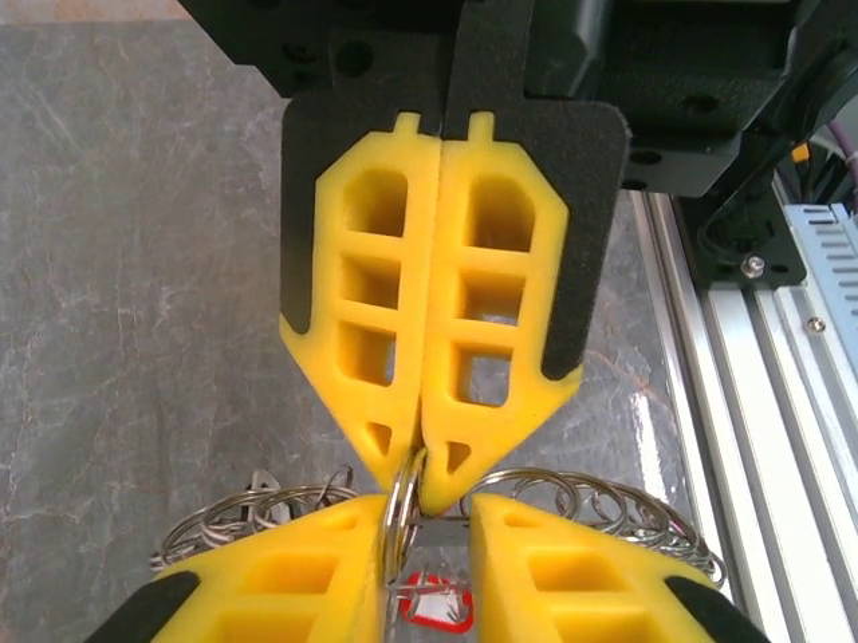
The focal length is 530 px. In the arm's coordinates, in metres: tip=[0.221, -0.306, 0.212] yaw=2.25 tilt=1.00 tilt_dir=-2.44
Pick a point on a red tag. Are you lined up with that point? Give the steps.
Red tag: at (433, 606)
Spot straight below the gripper: (429, 517)
Error right in the image ≈ -0.006 m
Error up in the image ≈ -0.003 m
Image right, in the arm's axes = (cos(yaw), sin(yaw)) = (cos(2.25), sin(2.25)) = (-0.628, 0.778)
Image up, in the arm's axes = (-sin(yaw), cos(yaw)) = (-0.778, -0.628)
Move = error right · image right + error up · image up = -0.006 · (-0.628, 0.778) + (-0.003) · (-0.778, -0.628) = (0.006, -0.003) m
New position = tip + move = (0.221, -0.306) + (0.006, -0.003) = (0.227, -0.309) m
Distance to move = √(0.006² + (-0.003)²) = 0.007 m
Lined up (within 0.02 m)? 0.007 < 0.02, so yes
